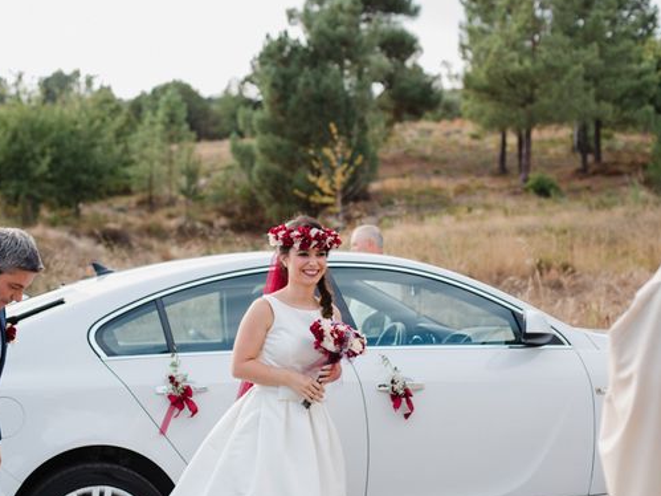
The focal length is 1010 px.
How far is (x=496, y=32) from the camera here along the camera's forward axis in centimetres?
4886

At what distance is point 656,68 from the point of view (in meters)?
58.3

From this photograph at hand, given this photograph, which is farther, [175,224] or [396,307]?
[175,224]

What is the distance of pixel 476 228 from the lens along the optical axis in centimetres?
2661

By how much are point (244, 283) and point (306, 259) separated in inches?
28.9

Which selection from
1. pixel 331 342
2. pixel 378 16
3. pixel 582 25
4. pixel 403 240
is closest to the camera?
pixel 331 342

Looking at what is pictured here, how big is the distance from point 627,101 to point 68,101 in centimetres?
2678

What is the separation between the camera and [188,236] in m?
41.0

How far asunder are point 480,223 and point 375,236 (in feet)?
70.1

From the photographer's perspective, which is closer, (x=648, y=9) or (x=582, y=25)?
(x=582, y=25)

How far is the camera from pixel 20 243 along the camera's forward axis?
3.73 meters

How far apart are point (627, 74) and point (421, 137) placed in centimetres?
2161

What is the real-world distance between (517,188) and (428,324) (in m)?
46.0

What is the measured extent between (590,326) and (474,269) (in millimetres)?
6388

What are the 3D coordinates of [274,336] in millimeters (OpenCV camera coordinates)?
(-250, 396, 4549)

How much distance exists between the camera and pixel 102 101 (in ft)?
155

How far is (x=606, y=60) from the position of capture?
49.5 metres

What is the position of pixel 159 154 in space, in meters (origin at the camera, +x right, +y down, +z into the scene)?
(-8.11, -4.43, 47.91)

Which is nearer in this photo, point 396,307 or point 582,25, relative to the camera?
point 396,307

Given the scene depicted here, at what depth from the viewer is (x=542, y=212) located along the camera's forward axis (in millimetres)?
35204

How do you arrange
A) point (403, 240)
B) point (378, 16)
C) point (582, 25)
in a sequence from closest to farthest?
point (403, 240) < point (582, 25) < point (378, 16)

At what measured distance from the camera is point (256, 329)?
452 cm

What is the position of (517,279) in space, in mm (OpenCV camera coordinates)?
(3264, 545, 17828)
